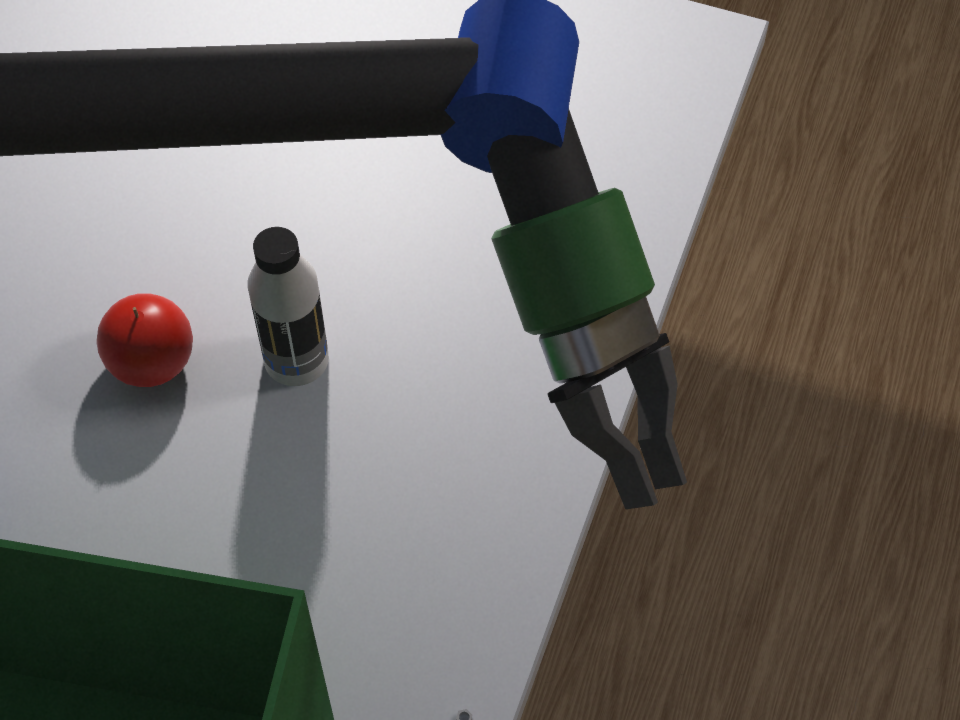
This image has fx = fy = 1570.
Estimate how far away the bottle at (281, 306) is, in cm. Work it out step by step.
True span ~ 4.7 cm
Edge pixels: (253, 313), (320, 299)
Span in pixels = sqrt((320 - 253)**2 + (313 - 299)**2) = 68 px
Depth = focal length * true span / span in pixels = 1570 * 4.7 / 68 = 108.5 cm
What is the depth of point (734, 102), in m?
1.294
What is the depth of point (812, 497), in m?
1.842
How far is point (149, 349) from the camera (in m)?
1.103
